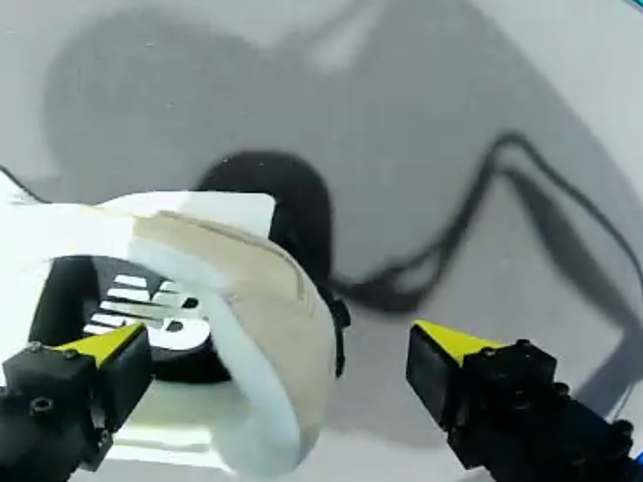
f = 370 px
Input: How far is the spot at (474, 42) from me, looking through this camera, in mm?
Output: Approx. 182 millimetres
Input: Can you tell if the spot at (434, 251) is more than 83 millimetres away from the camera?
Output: Yes
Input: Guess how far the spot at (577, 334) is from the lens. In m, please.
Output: Approx. 0.24 metres
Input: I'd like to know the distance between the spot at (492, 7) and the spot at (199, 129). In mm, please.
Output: Approx. 193 millimetres
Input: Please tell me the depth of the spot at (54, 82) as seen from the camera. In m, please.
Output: Approx. 0.14 metres
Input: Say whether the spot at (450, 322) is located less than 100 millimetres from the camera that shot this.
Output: No
